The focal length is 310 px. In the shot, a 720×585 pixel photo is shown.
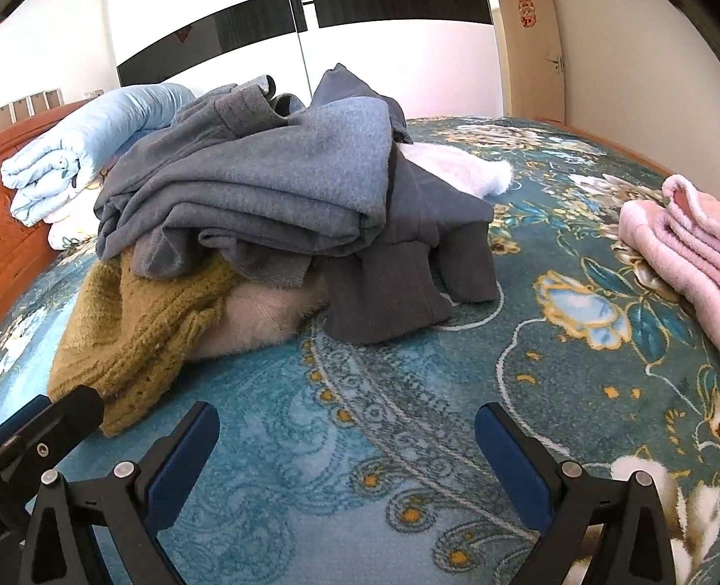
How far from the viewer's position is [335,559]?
86 mm

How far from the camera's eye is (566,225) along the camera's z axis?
265mm

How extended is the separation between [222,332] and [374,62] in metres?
1.563

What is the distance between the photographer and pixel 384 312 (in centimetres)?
17.4

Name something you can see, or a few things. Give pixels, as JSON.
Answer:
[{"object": "folded pink garment", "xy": [684, 254]}]

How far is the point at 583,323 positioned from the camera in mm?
161

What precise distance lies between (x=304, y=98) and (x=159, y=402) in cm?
155.3

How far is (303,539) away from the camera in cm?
9.4

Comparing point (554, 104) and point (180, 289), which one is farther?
point (554, 104)

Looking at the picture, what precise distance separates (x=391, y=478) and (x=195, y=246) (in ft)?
0.521

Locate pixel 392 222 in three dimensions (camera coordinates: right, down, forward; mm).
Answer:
(20, -42, 178)

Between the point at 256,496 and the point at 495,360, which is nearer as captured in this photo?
the point at 256,496

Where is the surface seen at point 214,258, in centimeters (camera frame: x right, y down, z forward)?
(-8.8, -2.2, 16.9)

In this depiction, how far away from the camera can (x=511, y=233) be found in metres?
0.262

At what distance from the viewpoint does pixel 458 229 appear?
184mm

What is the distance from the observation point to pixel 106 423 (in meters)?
0.140

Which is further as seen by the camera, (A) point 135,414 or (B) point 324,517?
(A) point 135,414
